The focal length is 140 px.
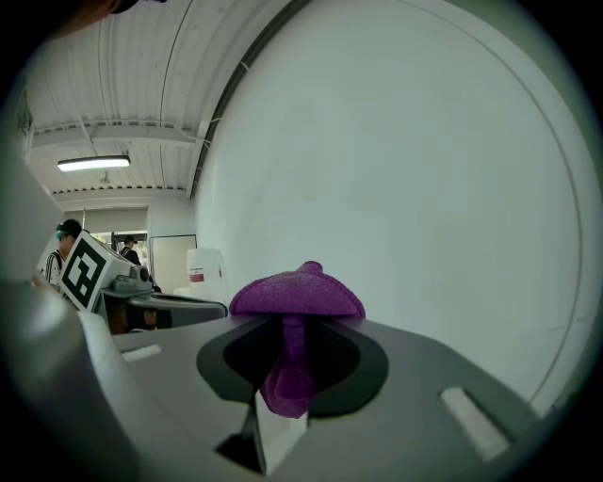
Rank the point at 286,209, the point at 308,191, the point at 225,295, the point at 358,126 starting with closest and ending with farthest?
1. the point at 358,126
2. the point at 308,191
3. the point at 286,209
4. the point at 225,295

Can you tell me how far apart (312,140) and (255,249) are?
1.649 feet

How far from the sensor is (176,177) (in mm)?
2611

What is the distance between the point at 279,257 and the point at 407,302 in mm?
406

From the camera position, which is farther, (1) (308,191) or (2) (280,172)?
(2) (280,172)

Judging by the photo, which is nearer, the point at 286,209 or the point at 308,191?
the point at 308,191

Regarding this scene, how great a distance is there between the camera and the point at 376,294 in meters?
0.274

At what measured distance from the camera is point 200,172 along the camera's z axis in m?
2.528

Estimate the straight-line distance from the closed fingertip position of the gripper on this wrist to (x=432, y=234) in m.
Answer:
0.261

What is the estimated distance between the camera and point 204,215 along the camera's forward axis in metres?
1.853

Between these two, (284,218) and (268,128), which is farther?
(268,128)

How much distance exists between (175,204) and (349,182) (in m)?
4.617

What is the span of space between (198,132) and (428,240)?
241.4 cm

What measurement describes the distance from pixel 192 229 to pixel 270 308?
14.153 ft

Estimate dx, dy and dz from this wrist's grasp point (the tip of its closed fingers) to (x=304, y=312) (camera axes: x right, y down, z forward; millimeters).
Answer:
(9, -6, -21)

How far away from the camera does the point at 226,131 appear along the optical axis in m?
1.048

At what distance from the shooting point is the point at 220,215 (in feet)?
3.707

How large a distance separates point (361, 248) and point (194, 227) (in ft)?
14.051

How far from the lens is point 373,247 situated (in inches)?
10.91

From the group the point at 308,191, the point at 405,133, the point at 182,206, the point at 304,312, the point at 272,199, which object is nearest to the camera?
the point at 304,312

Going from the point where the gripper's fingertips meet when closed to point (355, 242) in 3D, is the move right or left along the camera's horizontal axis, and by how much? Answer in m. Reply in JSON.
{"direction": "right", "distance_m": 0.126}

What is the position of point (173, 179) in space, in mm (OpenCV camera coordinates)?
(-3157, -1473, 2653)

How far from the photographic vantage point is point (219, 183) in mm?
1163

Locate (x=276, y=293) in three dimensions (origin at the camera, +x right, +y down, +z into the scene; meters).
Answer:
(-0.017, 0.037, 0.092)

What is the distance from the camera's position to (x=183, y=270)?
9.455ft

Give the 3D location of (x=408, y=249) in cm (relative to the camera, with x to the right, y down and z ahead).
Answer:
(19.8, 1.9, 22.9)

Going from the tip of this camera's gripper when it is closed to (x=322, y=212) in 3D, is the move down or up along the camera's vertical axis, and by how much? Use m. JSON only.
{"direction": "up", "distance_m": 0.122}
